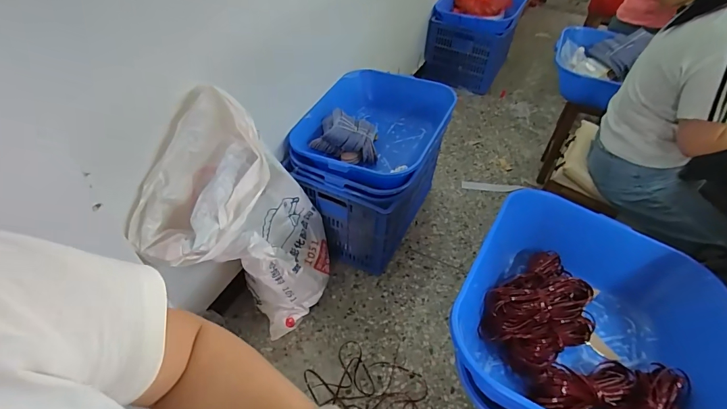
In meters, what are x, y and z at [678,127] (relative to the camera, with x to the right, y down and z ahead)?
(0.861, -0.211, 1.048)

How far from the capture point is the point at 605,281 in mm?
1034

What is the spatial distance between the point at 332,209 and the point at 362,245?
0.20 metres

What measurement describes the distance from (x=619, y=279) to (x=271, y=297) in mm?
1073

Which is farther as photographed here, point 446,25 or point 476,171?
point 446,25

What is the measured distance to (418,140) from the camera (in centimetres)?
172.8

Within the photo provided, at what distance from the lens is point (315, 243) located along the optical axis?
1.48 m

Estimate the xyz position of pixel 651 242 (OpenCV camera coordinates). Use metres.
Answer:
(0.718, 0.094, 0.959)

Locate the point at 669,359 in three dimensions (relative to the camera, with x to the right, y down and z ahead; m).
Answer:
(0.685, 0.346, 0.862)

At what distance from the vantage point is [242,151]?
3.506ft

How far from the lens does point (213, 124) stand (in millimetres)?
1019

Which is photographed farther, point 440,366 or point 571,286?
point 440,366

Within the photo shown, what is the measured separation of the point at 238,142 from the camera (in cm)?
105.9

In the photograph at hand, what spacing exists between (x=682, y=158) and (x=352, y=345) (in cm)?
123.4

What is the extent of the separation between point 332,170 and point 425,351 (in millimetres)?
751

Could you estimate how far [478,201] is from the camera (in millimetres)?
2037

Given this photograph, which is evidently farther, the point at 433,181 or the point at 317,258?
the point at 433,181

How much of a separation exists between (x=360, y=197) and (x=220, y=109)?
0.58 meters

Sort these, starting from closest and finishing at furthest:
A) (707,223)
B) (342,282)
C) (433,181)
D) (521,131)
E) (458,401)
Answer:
(707,223), (458,401), (342,282), (433,181), (521,131)

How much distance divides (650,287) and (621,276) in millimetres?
65

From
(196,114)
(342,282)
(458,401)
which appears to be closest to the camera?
(196,114)

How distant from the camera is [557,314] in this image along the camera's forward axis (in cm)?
83.6

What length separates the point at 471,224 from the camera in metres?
1.90
